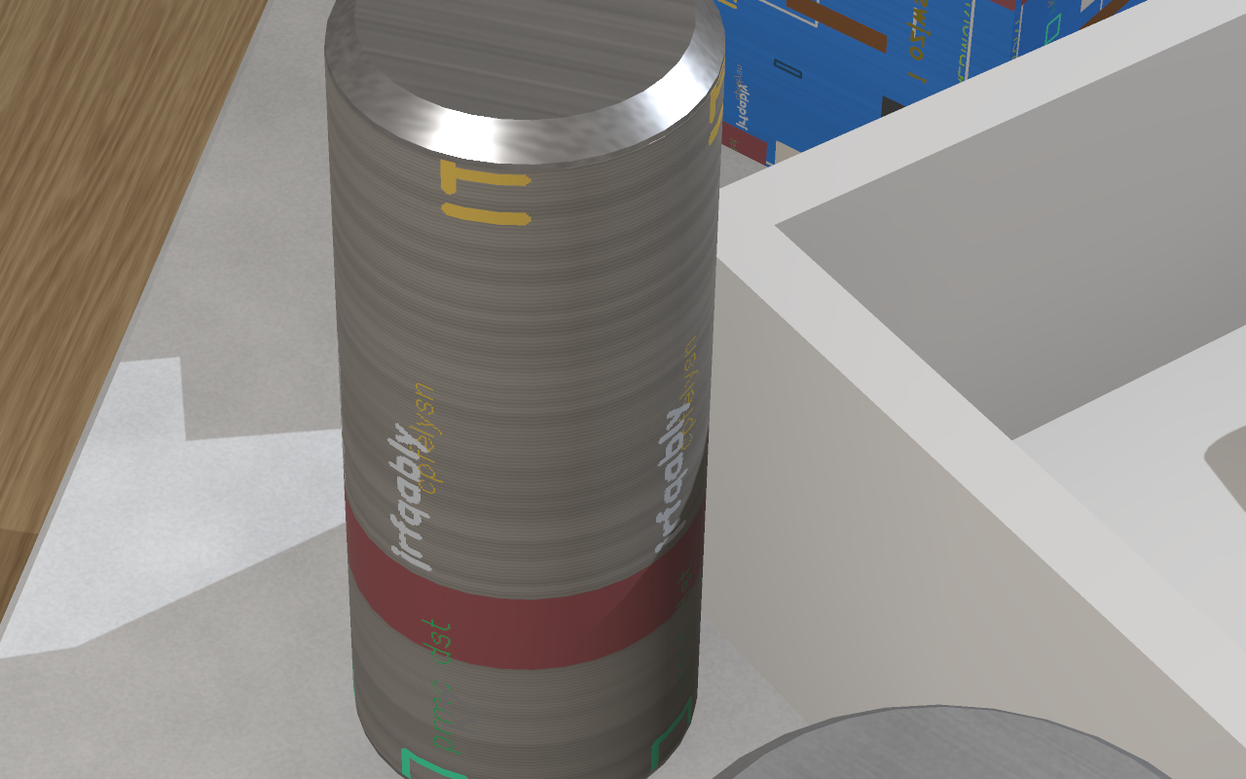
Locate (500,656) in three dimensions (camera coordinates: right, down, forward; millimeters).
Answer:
(-18, 38, 549)

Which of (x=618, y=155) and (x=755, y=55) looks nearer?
(x=618, y=155)

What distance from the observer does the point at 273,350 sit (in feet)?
2.15

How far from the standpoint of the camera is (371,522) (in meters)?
0.55

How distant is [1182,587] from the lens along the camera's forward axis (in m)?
0.61

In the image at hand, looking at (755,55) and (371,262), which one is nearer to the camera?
(371,262)

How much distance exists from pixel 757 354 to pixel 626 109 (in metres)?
0.08

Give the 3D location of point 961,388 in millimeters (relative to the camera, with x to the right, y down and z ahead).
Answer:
(55, 0, 618)

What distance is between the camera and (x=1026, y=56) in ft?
1.95

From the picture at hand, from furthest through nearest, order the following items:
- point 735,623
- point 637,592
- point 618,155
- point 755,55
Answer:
point 755,55 > point 735,623 > point 637,592 > point 618,155

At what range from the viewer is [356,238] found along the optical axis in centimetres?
51.1

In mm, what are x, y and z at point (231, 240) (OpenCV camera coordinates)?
(-69, -26, 675)

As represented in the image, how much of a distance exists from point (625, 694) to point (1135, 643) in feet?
0.29

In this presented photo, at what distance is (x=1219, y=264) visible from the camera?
64.2cm

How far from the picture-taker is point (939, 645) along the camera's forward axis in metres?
0.55

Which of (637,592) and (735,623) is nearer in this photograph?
(637,592)

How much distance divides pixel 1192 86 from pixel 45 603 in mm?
200

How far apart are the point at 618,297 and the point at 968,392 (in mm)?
127

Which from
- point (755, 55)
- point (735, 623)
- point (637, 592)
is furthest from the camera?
point (755, 55)

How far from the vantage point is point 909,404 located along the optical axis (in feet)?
1.76

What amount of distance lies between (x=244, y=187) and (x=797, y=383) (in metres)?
0.17

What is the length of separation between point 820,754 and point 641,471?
0.10m

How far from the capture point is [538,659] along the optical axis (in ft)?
1.80
